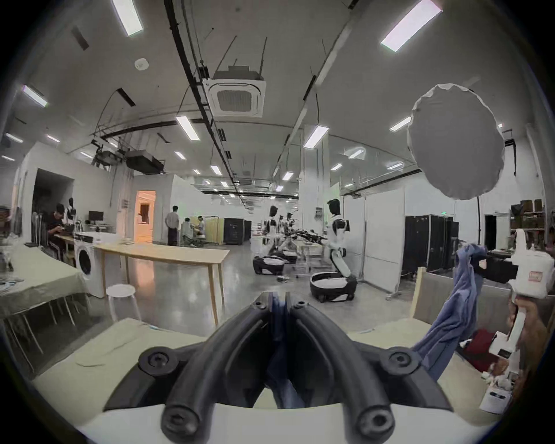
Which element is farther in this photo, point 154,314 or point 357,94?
point 357,94

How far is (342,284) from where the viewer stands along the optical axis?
215.9cm

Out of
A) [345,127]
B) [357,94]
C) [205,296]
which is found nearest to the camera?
[205,296]

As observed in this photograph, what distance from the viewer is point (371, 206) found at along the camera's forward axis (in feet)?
9.560

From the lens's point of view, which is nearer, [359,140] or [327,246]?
[327,246]

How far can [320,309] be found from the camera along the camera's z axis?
1.991 metres

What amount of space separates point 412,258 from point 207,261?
4.375 meters

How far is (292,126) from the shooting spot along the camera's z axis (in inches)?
227.61

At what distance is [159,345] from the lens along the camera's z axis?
1.725ft

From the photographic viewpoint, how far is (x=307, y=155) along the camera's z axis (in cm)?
587.9

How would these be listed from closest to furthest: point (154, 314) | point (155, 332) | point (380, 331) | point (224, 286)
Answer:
1. point (155, 332)
2. point (380, 331)
3. point (154, 314)
4. point (224, 286)

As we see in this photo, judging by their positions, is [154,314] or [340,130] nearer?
[154,314]

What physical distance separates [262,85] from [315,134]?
2.030m

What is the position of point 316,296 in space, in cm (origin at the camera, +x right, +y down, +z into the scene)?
(59.0, 111.4, 226.2)

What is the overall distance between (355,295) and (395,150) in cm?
751.1

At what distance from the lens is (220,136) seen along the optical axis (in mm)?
6551

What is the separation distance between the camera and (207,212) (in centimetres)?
743.6

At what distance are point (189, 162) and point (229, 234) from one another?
4222 millimetres

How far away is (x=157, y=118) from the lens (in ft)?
14.333

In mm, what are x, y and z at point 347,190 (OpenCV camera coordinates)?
(4223, -1958, 9233)

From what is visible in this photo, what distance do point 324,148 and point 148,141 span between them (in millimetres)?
7735

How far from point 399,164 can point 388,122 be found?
313.0 cm

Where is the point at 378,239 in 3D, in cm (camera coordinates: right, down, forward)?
(186.4, 32.1, 267.4)
